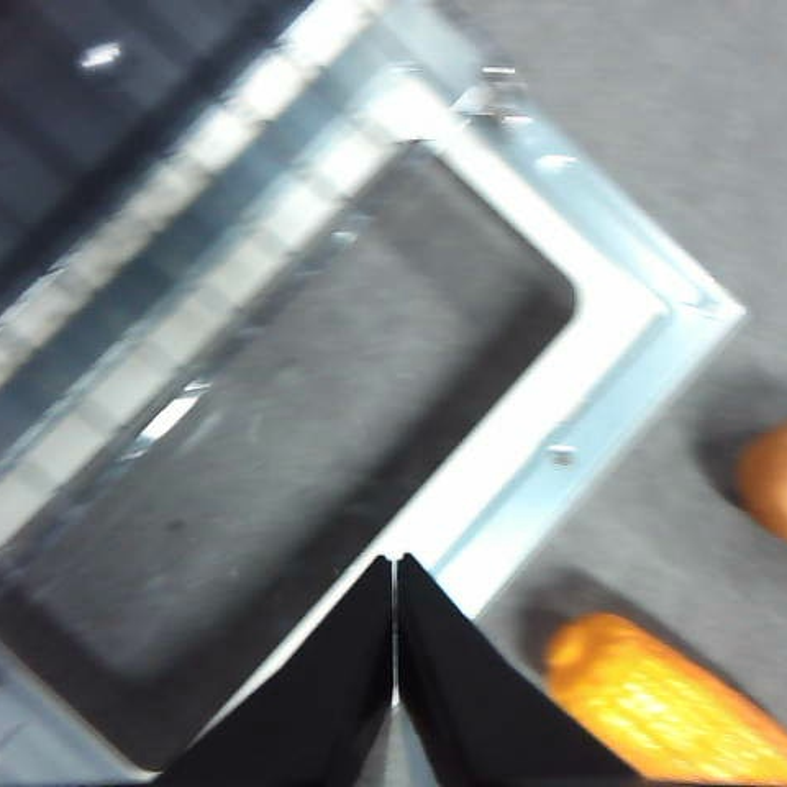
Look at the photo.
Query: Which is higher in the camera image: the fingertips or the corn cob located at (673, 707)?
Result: the fingertips
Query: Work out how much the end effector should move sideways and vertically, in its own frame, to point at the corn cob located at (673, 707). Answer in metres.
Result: right by 0.097, then down by 0.125
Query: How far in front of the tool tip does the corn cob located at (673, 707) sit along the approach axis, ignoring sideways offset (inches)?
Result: 4.1
